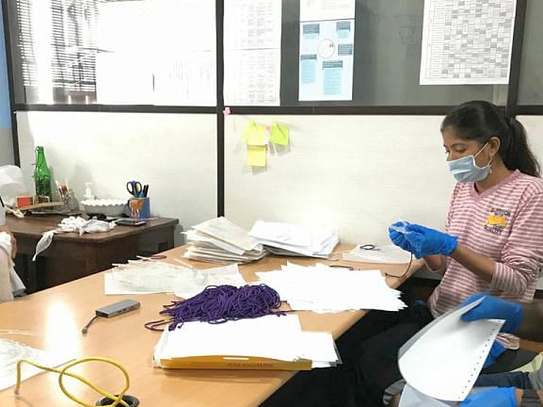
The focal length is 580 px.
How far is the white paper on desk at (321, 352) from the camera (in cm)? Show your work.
Edges: (302, 356), (339, 356)
Actual span ≈ 7.8 cm
Span in the image = 339 − 302 = 37 px
Distance from the camera = focal length × actual span ÷ span in the image = 580 × 7.8 ÷ 37 = 122.3 cm
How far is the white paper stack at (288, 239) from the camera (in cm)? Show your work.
Edges: (248, 234), (338, 242)
Actual span ≈ 35.5 cm
Span in the image = √((338 − 248)² + (242 − 234)²) = 90 px
Distance from the camera = focal length × actual span ÷ span in the image = 580 × 35.5 ÷ 90 = 228.8 cm
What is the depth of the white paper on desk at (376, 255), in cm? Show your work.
Edges: (341, 254), (411, 254)
Actual span ≈ 26.7 cm
Span in the image = 411 − 341 = 70 px
Distance from the camera = focal length × actual span ÷ span in the image = 580 × 26.7 ÷ 70 = 221.2 cm
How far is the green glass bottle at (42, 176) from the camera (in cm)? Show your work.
Edges: (41, 145), (43, 201)
Actual span ≈ 29.4 cm
Span in the image = √((43 − 41)² + (201 − 145)²) = 56 px
Distance from the camera = focal length × actual span ÷ span in the image = 580 × 29.4 ÷ 56 = 304.5 cm
